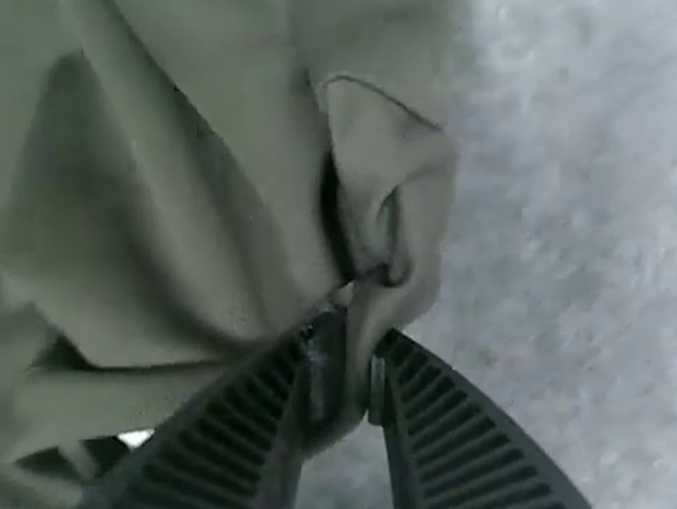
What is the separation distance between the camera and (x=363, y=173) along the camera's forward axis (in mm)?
164

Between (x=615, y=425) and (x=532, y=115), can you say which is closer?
(x=532, y=115)

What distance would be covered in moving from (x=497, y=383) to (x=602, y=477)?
71mm

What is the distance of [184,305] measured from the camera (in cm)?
17.9

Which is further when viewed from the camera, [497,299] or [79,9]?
[497,299]

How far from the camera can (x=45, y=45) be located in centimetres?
17.5

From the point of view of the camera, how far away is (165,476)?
0.09m

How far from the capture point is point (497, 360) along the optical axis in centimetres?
24.2

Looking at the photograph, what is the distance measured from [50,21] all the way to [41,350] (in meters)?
0.09

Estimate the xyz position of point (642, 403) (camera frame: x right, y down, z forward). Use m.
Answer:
(0.126, 0.062, 0.265)

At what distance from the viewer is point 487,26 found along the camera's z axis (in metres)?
0.21

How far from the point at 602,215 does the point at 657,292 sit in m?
0.04

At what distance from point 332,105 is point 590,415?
0.567 feet

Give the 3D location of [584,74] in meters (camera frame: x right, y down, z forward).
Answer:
(0.088, -0.065, 0.226)

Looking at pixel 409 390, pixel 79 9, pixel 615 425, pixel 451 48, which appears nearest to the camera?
pixel 409 390

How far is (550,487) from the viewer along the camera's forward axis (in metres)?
0.09

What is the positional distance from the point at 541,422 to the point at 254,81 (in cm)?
17.0

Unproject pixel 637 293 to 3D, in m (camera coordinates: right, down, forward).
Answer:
(0.119, 0.016, 0.252)

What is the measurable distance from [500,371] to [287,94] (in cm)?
13.2

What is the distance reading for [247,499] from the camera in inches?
3.48

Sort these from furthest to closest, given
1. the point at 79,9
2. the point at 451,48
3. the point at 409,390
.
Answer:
the point at 451,48
the point at 79,9
the point at 409,390

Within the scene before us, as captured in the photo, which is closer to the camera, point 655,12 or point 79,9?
point 79,9

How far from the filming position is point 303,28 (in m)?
0.18
